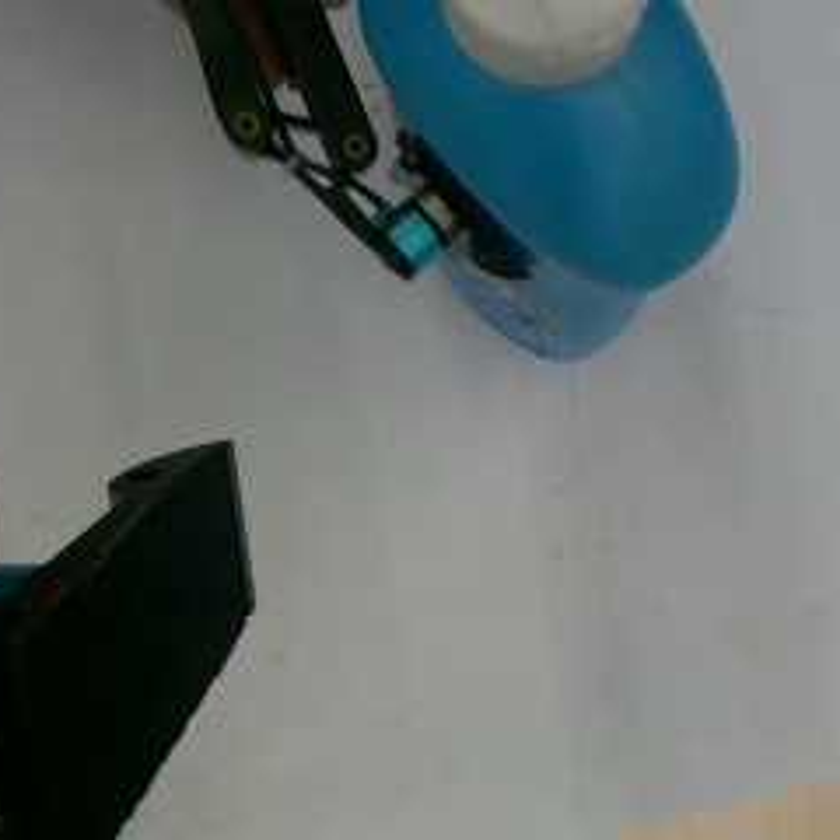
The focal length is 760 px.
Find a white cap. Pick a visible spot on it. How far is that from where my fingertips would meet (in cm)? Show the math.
Where the fingertips would meet: pixel (580, 463), depth ~ 11.2 cm
White cap: pixel (544, 43), depth ~ 11.0 cm
Ahead = object depth - fingertip depth = 11.0 - 11.2 = -0.2 cm
Right of the fingertips ~ -0.5 cm
Down from the fingertips ~ -6.1 cm
Total distance = sqrt(ahead**2 + right**2 + down**2) = sqrt((-0.2)**2 + (-0.5)**2 + (-6.1)**2) = 6.1 cm
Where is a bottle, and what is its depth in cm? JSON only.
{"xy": [568, 145], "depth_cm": 12.7}
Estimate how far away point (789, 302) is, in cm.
31.5
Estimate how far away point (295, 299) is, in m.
0.304
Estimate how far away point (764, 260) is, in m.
0.315
